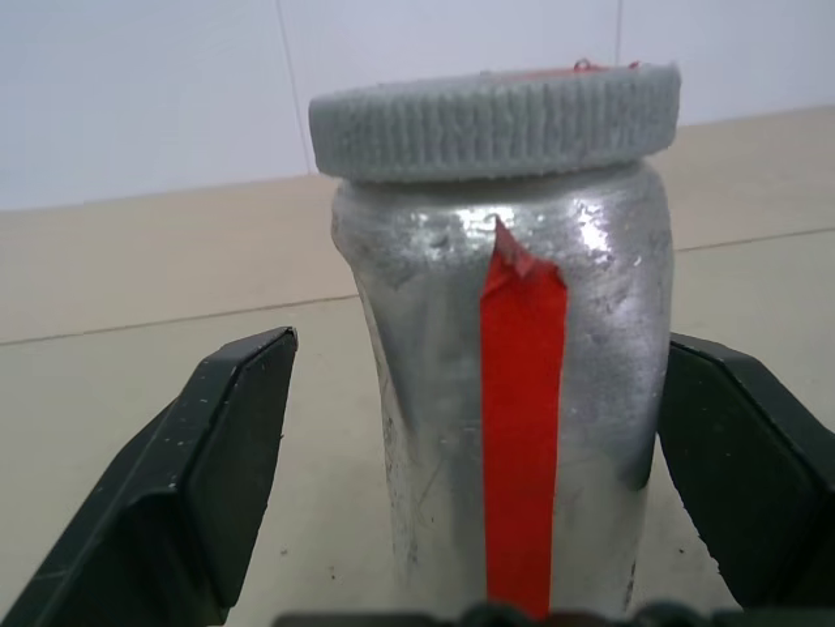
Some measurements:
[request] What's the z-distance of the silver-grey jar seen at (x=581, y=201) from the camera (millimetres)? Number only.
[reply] 58
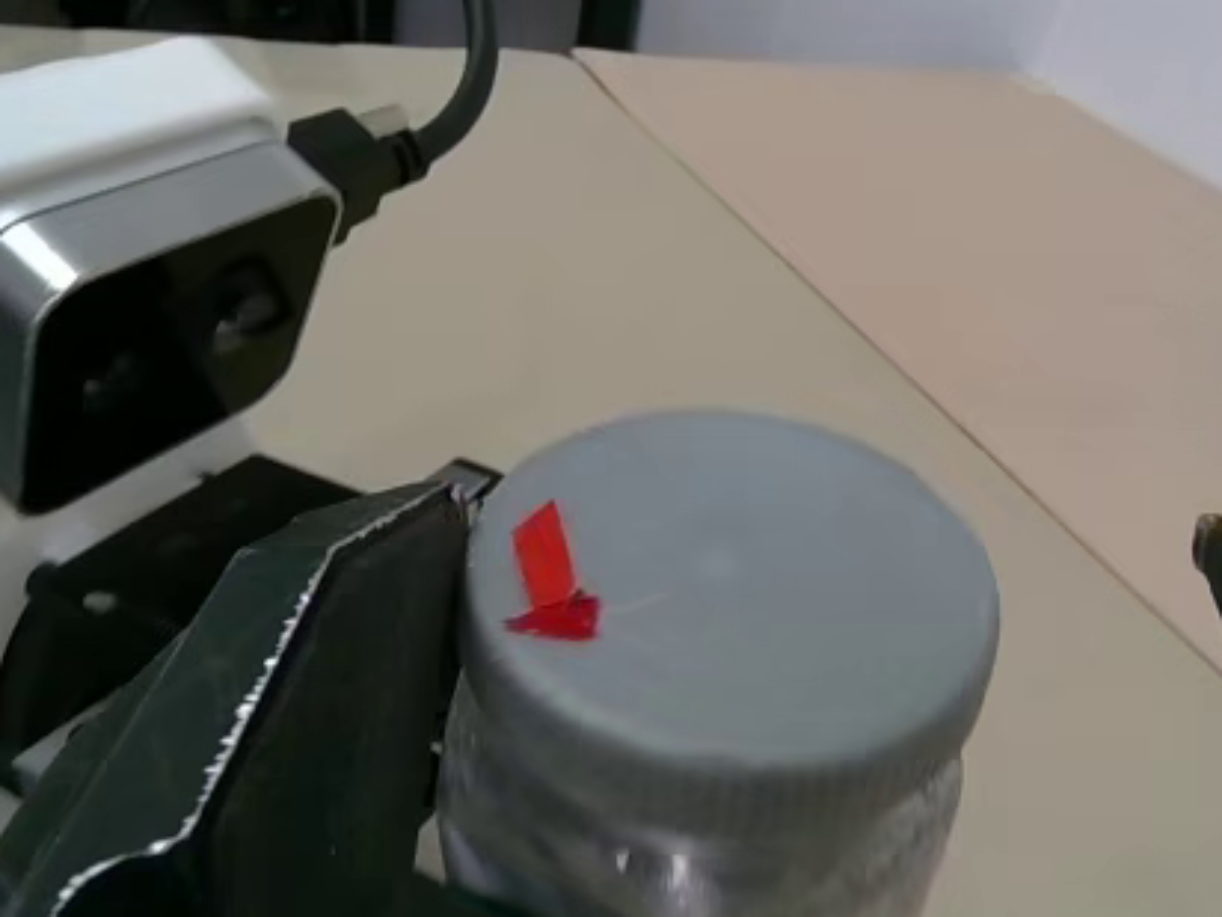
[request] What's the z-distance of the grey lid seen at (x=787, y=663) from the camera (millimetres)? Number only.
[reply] 93
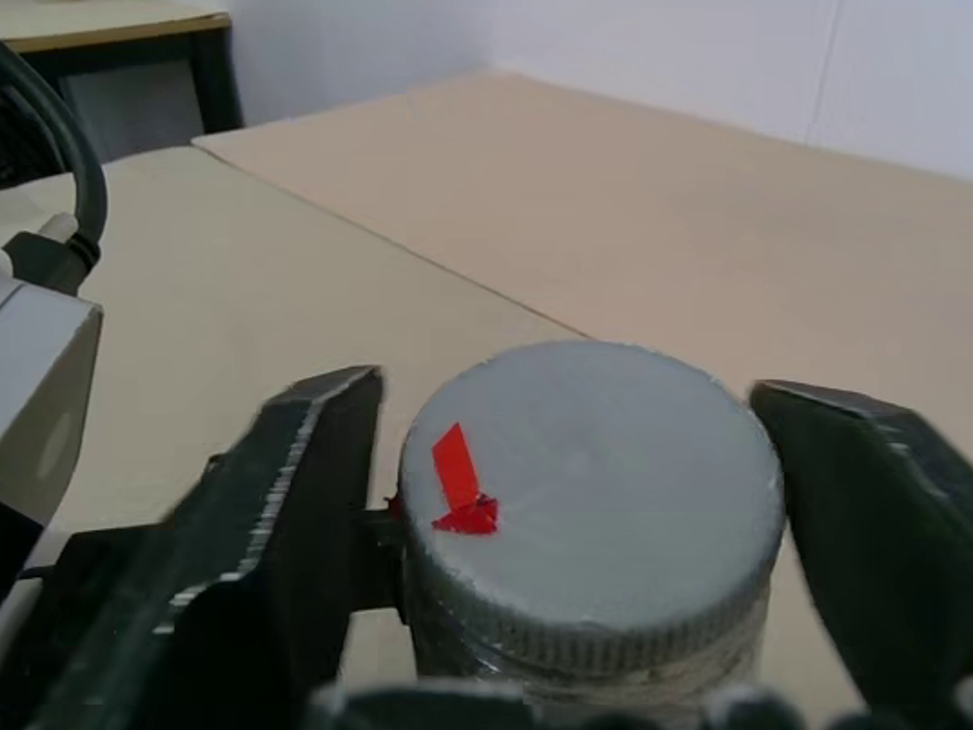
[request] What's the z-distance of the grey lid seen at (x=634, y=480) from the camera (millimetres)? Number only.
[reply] 80
